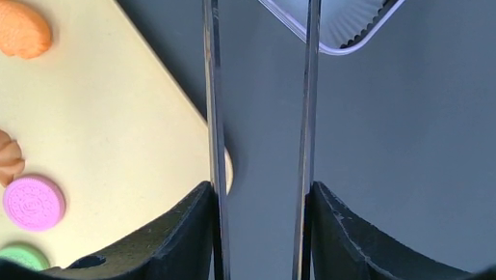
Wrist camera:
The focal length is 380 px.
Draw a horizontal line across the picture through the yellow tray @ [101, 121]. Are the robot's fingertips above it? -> no
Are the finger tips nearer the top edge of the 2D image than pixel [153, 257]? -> yes
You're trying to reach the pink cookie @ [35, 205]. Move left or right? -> left
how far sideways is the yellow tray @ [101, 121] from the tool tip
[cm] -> left: 11.9 centimeters
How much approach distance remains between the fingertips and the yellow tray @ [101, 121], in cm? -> around 10.5 centimeters
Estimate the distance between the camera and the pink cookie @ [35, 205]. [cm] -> around 28.2 centimeters
